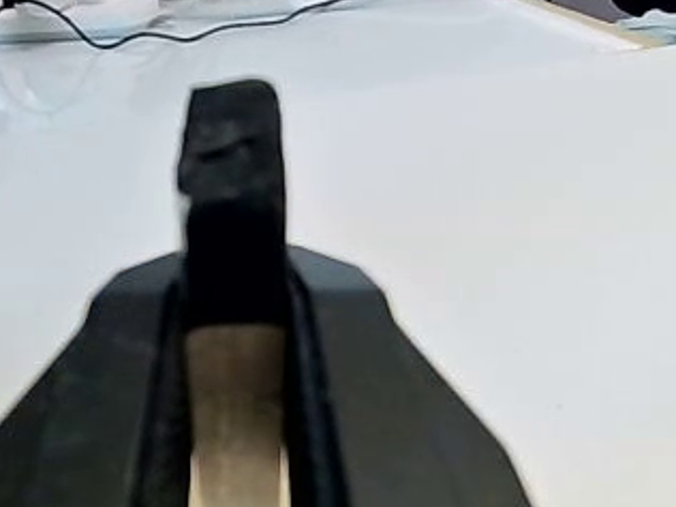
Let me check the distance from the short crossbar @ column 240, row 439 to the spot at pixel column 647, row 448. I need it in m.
Just about 0.156m.
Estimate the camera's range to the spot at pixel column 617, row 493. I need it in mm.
Roughly 193mm.
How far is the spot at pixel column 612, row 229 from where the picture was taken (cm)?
That's 30.2cm.
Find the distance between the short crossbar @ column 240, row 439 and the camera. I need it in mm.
Depth: 88mm.
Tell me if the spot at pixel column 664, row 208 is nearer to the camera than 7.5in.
no
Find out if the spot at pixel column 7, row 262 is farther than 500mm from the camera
no
